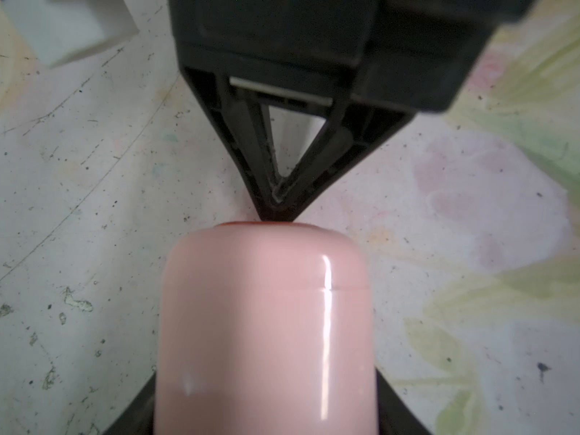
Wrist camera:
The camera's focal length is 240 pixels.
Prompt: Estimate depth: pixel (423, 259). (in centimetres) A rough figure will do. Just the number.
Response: 14

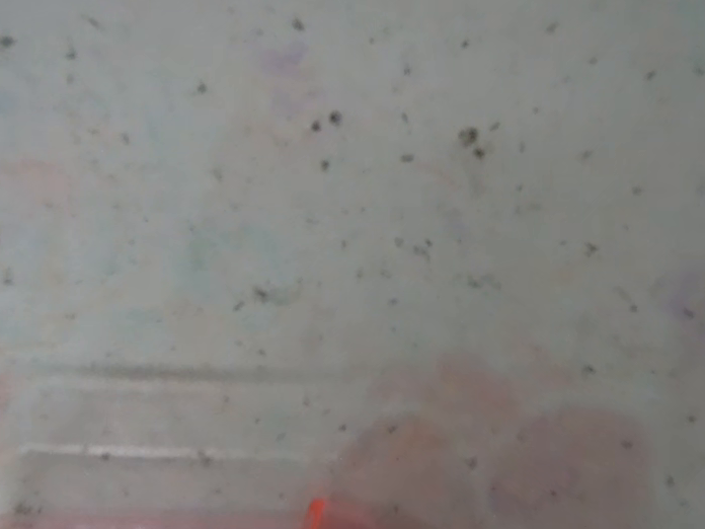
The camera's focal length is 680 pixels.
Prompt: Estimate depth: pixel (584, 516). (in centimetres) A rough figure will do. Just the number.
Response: 10

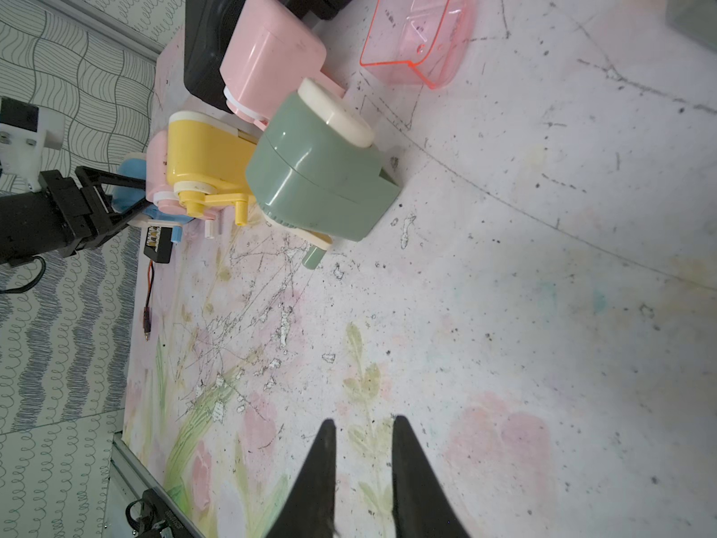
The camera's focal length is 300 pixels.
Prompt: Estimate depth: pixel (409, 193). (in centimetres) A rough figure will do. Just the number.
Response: 21

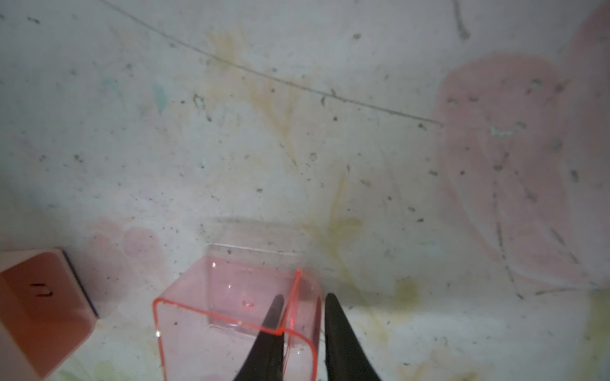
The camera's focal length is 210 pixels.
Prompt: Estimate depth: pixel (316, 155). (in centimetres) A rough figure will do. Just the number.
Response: 8

